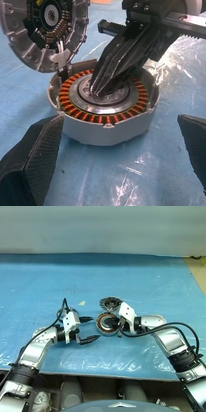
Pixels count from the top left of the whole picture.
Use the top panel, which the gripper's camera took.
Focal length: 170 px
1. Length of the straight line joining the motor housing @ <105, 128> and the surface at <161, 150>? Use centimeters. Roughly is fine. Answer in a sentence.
The distance separating the motor housing @ <105, 128> and the surface at <161, 150> is roughly 6 centimeters.
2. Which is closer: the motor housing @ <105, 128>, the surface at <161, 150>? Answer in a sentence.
Of the two, the motor housing @ <105, 128> and the surface at <161, 150>, the one nearest the camera is the motor housing @ <105, 128>.
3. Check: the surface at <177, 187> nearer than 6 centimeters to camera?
No.
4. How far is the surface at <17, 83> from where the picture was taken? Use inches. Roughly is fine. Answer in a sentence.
From the viewpoint of this photo, the surface at <17, 83> is 8 inches away.
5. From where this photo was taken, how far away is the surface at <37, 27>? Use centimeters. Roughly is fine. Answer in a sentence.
The estimated depth of the surface at <37, 27> from the camera is 12 centimeters.
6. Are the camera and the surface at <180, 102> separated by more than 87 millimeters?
Yes.
